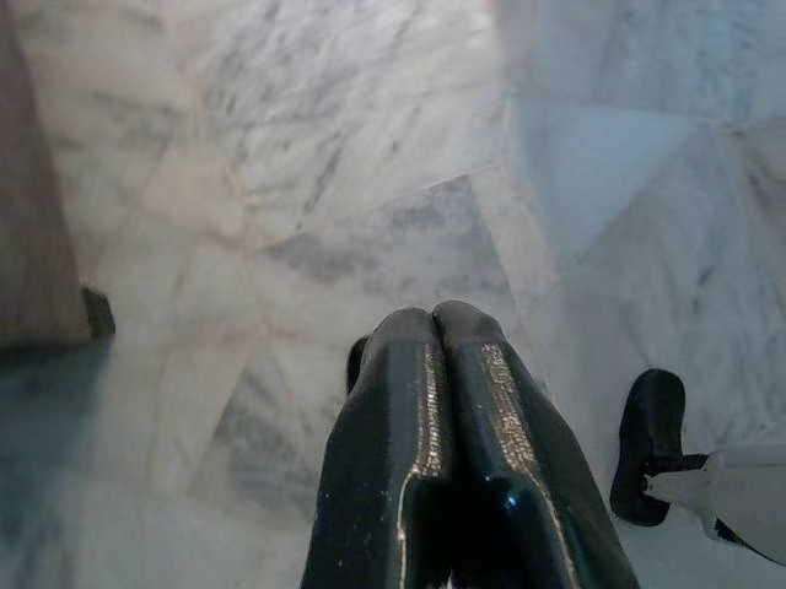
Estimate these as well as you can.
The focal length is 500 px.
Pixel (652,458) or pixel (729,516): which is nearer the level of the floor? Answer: Pixel (652,458).
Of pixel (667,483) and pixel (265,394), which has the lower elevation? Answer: Pixel (265,394).
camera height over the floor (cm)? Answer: 64.2 cm.
